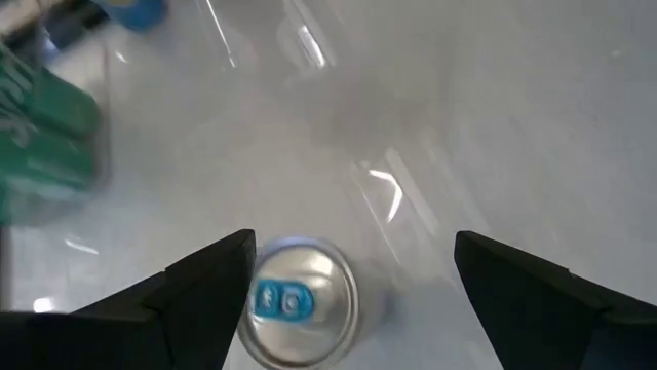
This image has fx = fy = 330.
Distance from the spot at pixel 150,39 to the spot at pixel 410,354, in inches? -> About 17 inches.
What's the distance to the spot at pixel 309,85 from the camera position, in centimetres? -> About 32 centimetres.
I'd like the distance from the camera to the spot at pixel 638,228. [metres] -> About 0.21 metres.
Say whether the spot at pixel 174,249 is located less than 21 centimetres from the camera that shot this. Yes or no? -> No.
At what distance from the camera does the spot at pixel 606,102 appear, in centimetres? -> About 24 centimetres.
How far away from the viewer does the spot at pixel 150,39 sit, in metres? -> About 0.41 metres.
